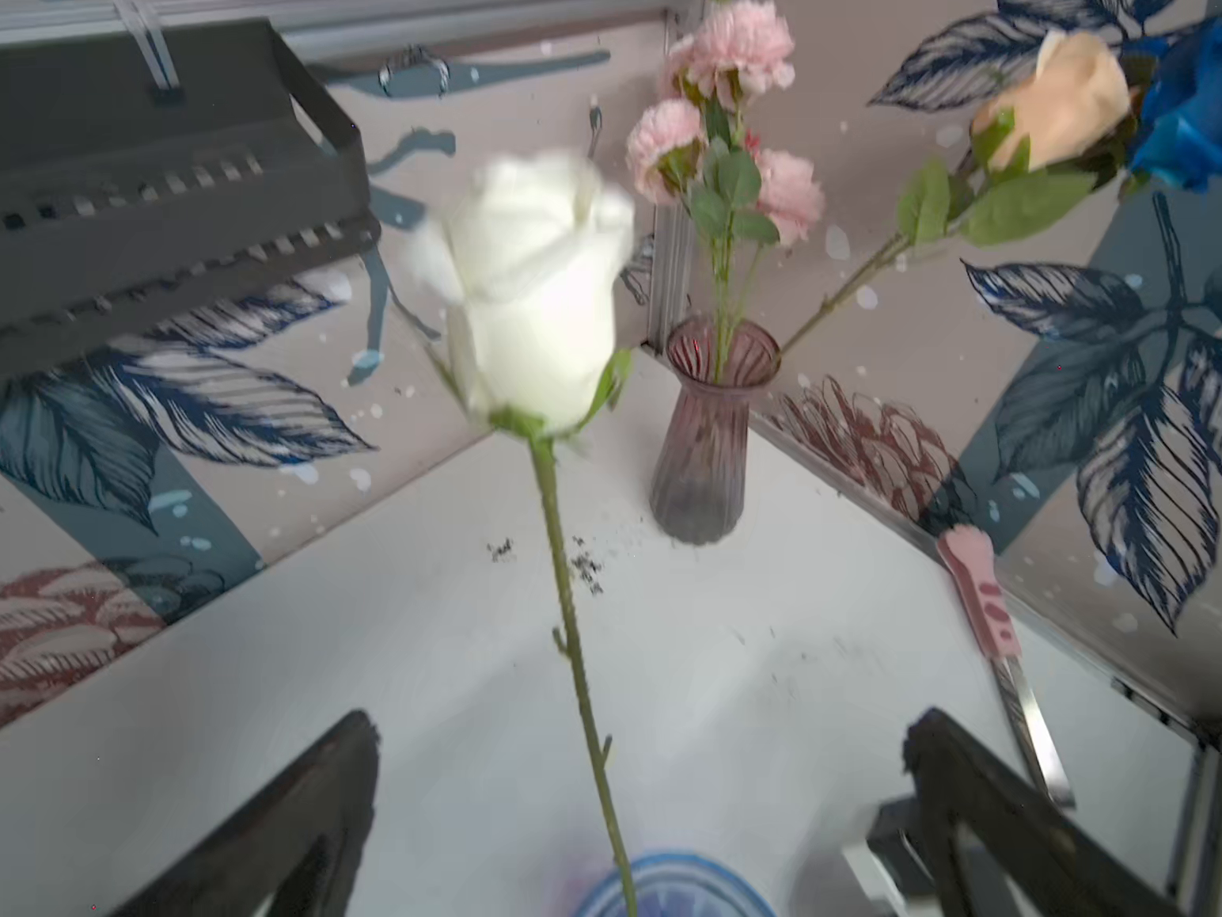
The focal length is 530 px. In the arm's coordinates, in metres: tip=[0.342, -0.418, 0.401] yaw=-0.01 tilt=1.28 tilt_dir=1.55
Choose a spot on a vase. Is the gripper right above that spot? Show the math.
Vase: at (699, 473)
Where the gripper would land: below the picture
Gap right in the picture ≈ 0.077 m
Gap up in the picture ≈ 0.318 m
Picture right, in the arm's axes = (cos(yaw), sin(yaw)) = (cos(-0.01), sin(-0.01)) = (1.000, -0.010)
Picture up, in the arm's axes = (-sin(yaw), cos(yaw)) = (0.010, 1.000)
Move = gap right × picture right + gap up × picture up = 0.077 × (1.000, -0.010) + 0.318 × (0.010, 1.000) = (0.080, 0.317) m
New position = tip + move = (0.342, -0.418) + (0.080, 0.317) = (0.422, -0.101) m
Length of the move = √(0.080² + 0.317²) = 0.327 m
Lined up (within 0.02 m)? 0.327 ≥ 0.02, so no
